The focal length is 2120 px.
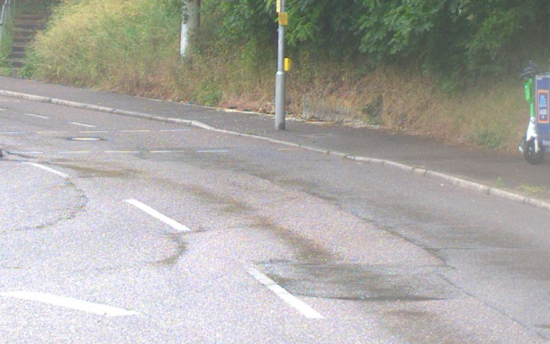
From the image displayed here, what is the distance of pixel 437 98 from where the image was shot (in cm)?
3372

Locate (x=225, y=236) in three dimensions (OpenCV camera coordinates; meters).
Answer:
(-0.43, 0.55, 17.95)

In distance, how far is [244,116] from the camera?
119 ft

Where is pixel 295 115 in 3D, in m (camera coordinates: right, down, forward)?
(0.33, -0.88, 33.65)

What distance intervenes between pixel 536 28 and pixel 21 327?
19.1 m

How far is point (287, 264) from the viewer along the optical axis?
16.3 metres

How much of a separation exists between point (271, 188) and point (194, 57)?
18457 millimetres

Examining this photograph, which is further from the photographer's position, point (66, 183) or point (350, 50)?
point (350, 50)

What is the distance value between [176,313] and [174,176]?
12.0m

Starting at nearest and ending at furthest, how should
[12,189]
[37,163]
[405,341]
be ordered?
[405,341] < [12,189] < [37,163]

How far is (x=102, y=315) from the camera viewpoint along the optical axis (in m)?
13.0

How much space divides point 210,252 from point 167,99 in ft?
76.3

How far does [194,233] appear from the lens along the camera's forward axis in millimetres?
18582

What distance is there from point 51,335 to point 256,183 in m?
12.3

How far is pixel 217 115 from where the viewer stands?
3624 centimetres

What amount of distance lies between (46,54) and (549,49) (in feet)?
60.6

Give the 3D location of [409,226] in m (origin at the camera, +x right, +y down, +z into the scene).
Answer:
(1.24, 0.50, 19.54)

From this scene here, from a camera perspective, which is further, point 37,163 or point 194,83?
point 194,83

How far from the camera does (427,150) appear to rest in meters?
29.2

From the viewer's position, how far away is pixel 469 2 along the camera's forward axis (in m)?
32.1

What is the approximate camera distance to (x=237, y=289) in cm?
1447

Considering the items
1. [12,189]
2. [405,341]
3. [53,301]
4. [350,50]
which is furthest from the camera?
[350,50]
